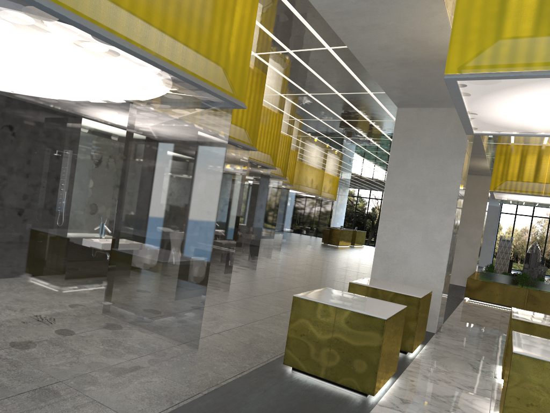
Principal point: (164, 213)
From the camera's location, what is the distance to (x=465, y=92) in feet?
18.8

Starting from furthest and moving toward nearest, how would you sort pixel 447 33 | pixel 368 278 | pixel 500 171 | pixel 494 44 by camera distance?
pixel 500 171 > pixel 368 278 > pixel 447 33 > pixel 494 44

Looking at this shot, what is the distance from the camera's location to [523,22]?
484 cm

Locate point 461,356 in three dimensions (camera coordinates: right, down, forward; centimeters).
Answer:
(593, 284, 914)

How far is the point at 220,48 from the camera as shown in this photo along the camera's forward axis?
641 centimetres

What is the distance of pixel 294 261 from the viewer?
2265cm

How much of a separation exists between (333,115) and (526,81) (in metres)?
11.2

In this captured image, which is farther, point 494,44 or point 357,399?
point 357,399

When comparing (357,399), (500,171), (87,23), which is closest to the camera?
(87,23)

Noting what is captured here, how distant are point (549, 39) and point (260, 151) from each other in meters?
11.3

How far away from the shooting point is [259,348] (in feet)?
25.6

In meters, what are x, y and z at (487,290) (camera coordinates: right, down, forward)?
(12.02, 2.84, 17.00)

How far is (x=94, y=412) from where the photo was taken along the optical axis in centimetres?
479

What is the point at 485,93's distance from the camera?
567cm

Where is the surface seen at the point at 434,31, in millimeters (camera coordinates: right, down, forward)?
(4109, -2740, 6928)

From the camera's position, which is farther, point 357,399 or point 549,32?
point 357,399

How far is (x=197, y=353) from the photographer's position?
710cm

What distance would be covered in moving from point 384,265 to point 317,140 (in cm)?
1116

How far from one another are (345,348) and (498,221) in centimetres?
4464

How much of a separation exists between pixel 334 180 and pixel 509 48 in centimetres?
3526

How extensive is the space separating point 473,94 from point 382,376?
390 cm

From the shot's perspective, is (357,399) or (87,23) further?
(357,399)

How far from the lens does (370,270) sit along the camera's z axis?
76.9ft
